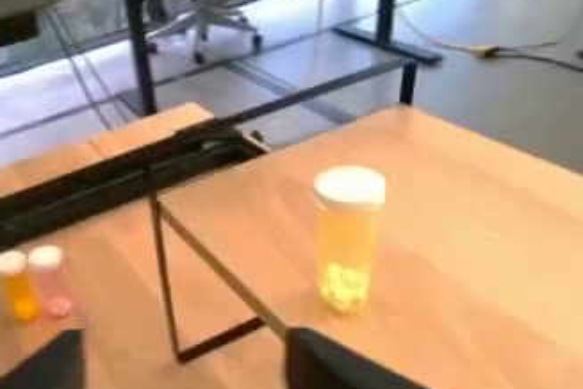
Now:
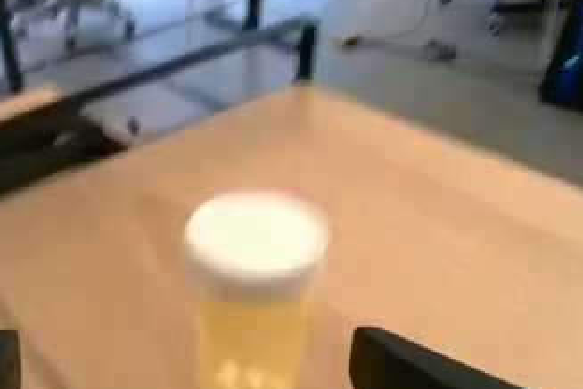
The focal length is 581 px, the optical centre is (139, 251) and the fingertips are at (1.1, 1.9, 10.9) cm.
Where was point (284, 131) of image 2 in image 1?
[388, 144]
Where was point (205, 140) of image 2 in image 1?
[321, 150]
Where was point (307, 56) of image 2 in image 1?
[408, 88]
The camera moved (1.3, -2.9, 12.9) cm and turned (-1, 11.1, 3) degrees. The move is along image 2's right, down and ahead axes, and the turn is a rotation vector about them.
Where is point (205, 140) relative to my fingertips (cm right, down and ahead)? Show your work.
In image 1: (321, 150)
Lens distortion: small
With the camera's turn undone = (321, 150) rotated by (1, -11.1, -3) degrees = (198, 137)
Disparity in x = 198 − 205 = -7 px, too small to triangulate
Depth by eye ≈ 25.6 cm
Right of the camera = (x − centre x) × depth ÷ focal length = (205 − 139) × 25.6 ÷ 581 = 2.9 cm
Down from the camera = (y − centre y) × depth ÷ focal length = (140 − 251) × 25.6 ÷ 581 = -4.9 cm
From the fingertips = (right, down, depth) − fingertips = (2.9, -4.9, 25.6) − (1.1, 1.9, 10.9) = (1.8, -6.8, 14.7) cm
If I closed now, would that point be between the fingertips? no
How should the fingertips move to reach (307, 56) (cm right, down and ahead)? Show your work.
In image 1: (408, 88)
Lens distortion: small
With the camera's turn undone = (408, 88) rotated by (1, -11.1, -3) degrees = (274, 78)
Disparity in x = 274 − 307 = -33 px
Pixels from centre = 274 − 139 = 135 px
Depth = (focal length × move right − pixels from centre × move ahead) ÷ disparity = (581 × 1.3 − 135 × 12.9) ÷ (-33) = (755.3 − 1741.5) ÷ (-33) = -986.2 ÷ (-33) = 29.9 cm
Right of the camera = (x − centre x) × depth ÷ focal length = (307 − 139) × 29.9 ÷ 581 = 8.6 cm
Down from the camera = (y − centre y) × depth ÷ focal length = (56 − 251) × 29.9 ÷ 581 = -10.0 cm
From the fingertips = (right, down, depth) − fingertips = (8.6, -10.0, 29.9) − (1.1, 1.9, 10.9) = (7.5, -11.9, 19.0) cm
If I closed now, would that point be between the fingertips? no
